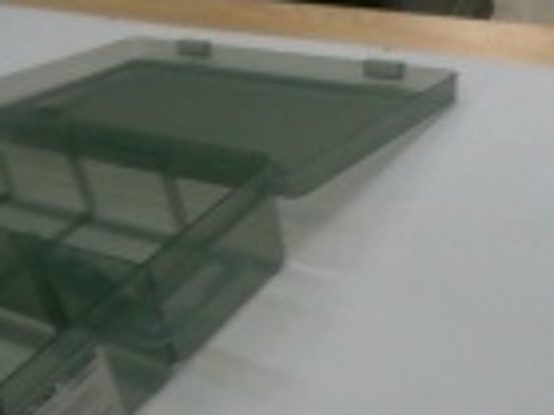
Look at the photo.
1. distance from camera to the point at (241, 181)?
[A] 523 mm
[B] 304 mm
[B] 304 mm
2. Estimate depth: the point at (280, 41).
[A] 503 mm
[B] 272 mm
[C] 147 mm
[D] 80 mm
[A] 503 mm
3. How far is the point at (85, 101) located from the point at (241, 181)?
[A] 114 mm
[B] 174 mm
[B] 174 mm
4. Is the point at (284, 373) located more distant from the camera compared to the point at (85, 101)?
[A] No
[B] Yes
[A] No
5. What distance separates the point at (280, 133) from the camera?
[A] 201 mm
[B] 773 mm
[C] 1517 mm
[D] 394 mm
[D] 394 mm
